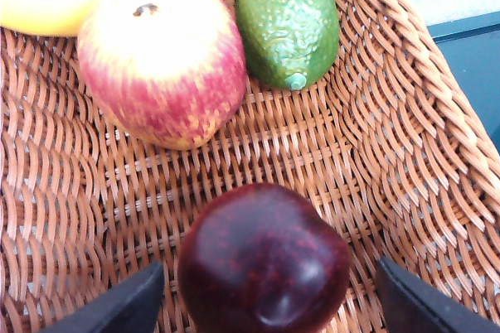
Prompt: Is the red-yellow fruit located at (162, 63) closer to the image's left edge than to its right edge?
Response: yes

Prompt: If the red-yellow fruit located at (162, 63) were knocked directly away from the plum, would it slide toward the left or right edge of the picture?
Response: left

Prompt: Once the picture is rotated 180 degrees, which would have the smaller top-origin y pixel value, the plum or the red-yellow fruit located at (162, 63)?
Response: the plum

